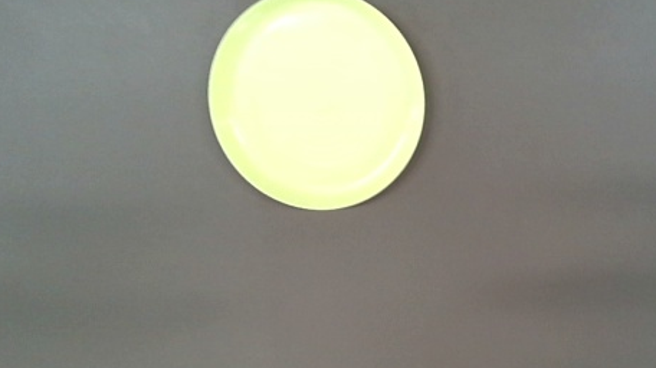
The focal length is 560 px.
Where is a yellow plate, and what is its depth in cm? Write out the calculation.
Location: (315, 98)
Opposite edges: (207, 99), (425, 99)
Apparent span = 425 − 207 = 218 px
Actual span ≈ 18.8 cm
Depth = focal length × actual span ÷ apparent span = 560 × 18.8 ÷ 218 = 48.3 cm
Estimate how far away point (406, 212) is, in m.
0.525
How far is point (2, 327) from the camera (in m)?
0.568
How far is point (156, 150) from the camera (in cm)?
51.0
